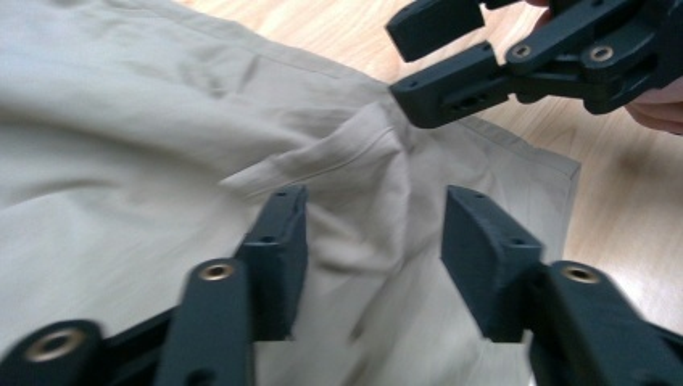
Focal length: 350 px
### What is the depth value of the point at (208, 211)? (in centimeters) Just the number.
18.4

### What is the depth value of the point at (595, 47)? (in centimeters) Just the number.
9.2

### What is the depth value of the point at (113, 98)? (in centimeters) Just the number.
19.9

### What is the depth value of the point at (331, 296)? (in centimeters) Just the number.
16.0

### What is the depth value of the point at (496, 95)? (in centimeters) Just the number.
12.3

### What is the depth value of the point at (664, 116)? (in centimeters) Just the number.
16.6

